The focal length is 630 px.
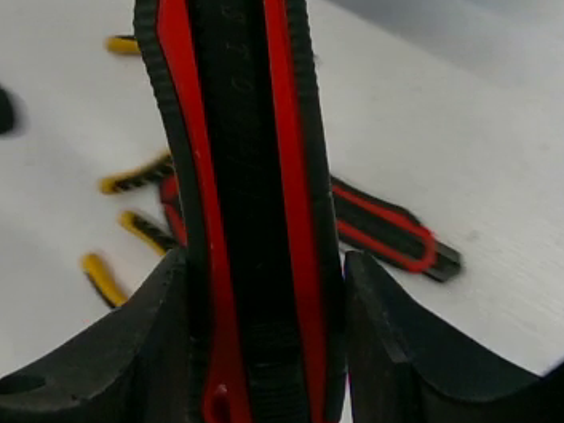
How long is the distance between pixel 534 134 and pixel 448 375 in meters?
0.310

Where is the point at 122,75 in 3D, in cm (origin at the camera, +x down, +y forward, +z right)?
(-9.4, 42.8, -11.1)

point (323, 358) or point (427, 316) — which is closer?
point (427, 316)

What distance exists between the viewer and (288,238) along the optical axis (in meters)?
0.128

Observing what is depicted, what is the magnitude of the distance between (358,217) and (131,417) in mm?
287

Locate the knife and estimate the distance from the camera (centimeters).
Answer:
(237, 136), 12.2 centimeters

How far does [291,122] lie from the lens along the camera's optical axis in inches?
4.69

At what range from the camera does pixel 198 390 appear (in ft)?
0.438

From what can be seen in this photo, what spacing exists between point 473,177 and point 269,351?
25.9cm

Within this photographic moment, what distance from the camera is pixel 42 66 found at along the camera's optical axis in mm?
447

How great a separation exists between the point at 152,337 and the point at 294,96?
51 millimetres

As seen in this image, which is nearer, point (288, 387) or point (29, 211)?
point (288, 387)

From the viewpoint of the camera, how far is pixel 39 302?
419mm

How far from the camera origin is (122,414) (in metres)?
0.073

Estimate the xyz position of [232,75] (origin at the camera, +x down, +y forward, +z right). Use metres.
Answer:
(-0.026, 0.118, -0.009)

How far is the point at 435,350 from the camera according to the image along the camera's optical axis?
8.8 centimetres

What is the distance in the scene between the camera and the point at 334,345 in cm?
13.3

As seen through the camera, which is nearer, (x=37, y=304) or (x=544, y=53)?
(x=544, y=53)
